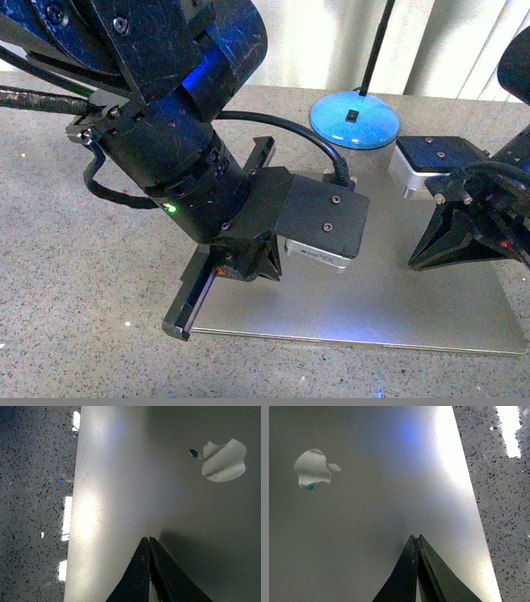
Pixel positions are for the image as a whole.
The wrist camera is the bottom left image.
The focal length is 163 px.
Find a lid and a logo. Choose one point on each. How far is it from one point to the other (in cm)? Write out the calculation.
Lid: at (122, 487), depth ≈ 11.5 cm
Logo: at (223, 461), depth ≈ 10.7 cm
Difference across the image ≈ 6.9 cm
Depth difference = 11.5 - 10.7 = 0.8 cm
Total distance = √(difference across the image² + depth difference²) = √(6.9² + 0.8²) = 6.9 cm
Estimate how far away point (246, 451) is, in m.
0.10
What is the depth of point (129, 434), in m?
0.12
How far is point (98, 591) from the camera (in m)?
0.12
